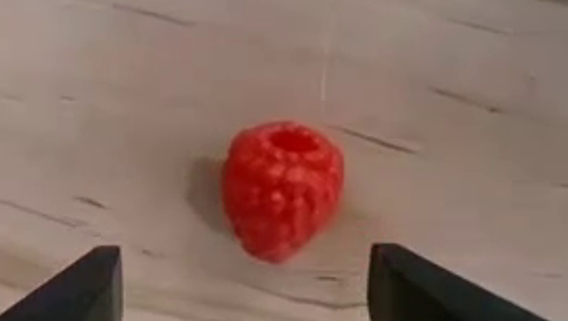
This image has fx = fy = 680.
the spot at 363,105 z-depth ... 14cm
the spot at 86,317 z-depth ... 8cm
the spot at 177,286 z-depth ... 15cm
